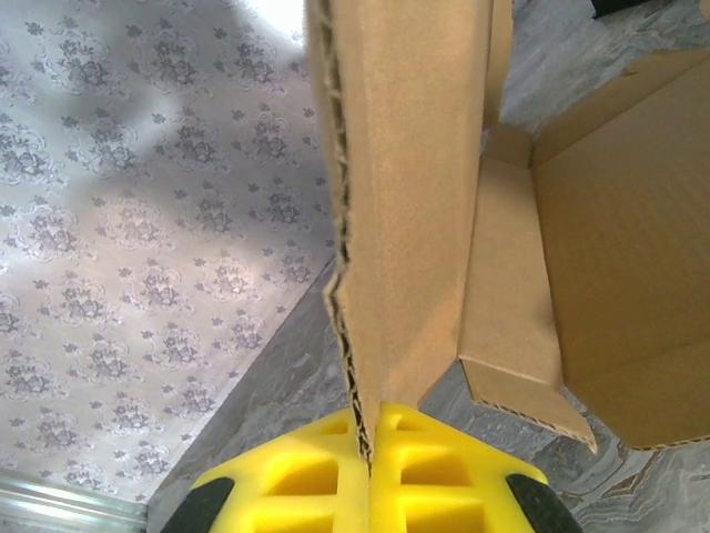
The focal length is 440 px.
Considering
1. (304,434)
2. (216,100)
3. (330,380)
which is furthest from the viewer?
(216,100)

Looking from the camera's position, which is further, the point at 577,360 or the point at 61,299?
the point at 61,299

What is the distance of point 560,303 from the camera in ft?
0.798

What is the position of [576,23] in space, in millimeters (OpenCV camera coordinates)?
(239, -269, 477)

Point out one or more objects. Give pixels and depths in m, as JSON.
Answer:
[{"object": "grey marbled worktop", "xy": [277, 366], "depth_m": 0.564}, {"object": "box", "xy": [621, 221], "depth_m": 0.261}]

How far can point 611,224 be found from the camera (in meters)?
0.264

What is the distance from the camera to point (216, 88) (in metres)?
0.495

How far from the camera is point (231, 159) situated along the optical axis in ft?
1.724

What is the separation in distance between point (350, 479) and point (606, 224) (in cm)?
26.2

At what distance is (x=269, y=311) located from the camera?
60.7 centimetres

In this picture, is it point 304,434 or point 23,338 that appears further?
point 23,338

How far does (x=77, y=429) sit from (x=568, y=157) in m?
0.655

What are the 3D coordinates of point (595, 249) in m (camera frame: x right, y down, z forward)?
(0.139, -0.011, 0.256)

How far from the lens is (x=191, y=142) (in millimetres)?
503

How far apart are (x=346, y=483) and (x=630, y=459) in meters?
0.234

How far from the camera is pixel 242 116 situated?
0.514 m

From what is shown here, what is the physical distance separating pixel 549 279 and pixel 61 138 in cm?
49.4

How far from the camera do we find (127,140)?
0.479 metres
